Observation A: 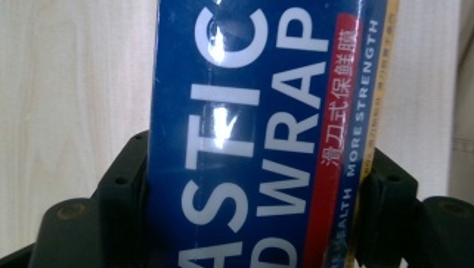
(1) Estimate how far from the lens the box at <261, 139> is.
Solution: 72mm
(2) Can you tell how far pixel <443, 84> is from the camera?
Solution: 202mm
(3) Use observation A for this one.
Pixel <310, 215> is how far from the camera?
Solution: 75mm
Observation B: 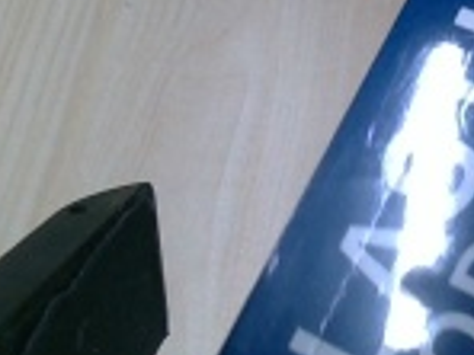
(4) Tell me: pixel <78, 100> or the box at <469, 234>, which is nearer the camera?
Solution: The box at <469, 234>
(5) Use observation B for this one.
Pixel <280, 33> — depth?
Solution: 241mm
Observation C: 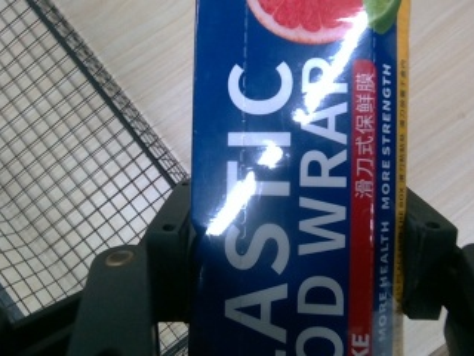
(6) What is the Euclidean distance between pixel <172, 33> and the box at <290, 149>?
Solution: 240mm
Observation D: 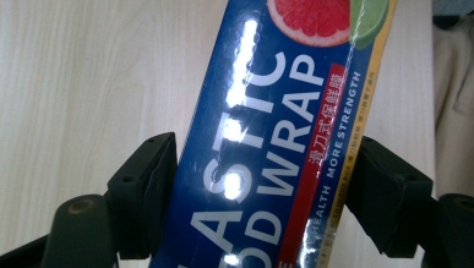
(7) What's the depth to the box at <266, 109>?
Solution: 79mm
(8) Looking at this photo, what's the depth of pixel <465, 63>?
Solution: 270mm
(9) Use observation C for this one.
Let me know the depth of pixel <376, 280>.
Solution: 73mm
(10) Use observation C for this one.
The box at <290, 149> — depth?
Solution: 74mm
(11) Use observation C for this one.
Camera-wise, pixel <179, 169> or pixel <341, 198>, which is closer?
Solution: Pixel <341, 198>
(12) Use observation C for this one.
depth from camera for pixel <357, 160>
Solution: 72mm
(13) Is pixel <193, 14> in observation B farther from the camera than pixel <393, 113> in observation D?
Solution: Yes
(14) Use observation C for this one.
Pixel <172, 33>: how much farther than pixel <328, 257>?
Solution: 201mm
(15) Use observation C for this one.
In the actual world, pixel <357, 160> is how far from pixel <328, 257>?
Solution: 23mm
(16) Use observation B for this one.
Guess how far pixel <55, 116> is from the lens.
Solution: 250mm
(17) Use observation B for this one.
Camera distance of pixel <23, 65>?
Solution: 256mm
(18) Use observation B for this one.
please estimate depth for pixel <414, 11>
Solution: 101mm
